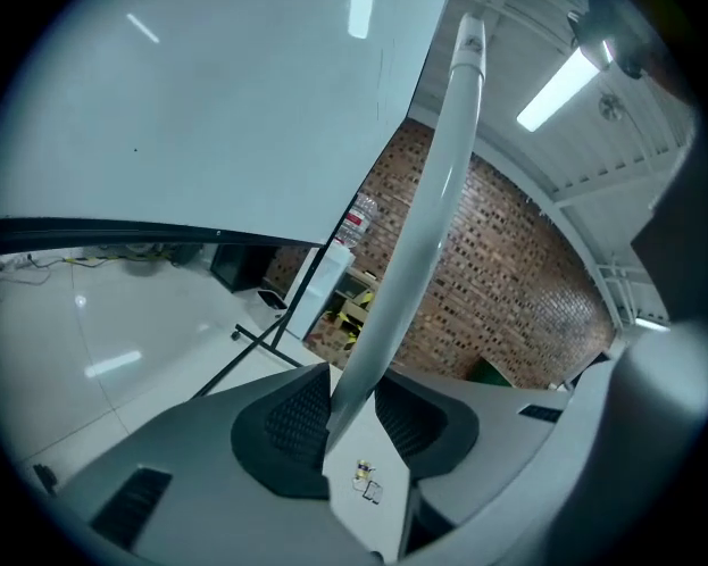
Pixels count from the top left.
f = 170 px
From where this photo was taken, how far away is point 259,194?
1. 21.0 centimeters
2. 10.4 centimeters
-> 1.
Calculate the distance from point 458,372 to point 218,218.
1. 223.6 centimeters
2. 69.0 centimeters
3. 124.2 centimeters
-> 1.
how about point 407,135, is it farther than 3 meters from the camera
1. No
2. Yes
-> 1.
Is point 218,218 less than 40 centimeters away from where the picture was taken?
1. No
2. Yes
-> 2.
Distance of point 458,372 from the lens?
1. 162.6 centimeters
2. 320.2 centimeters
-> 1.
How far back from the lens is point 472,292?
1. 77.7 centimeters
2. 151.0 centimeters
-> 2.
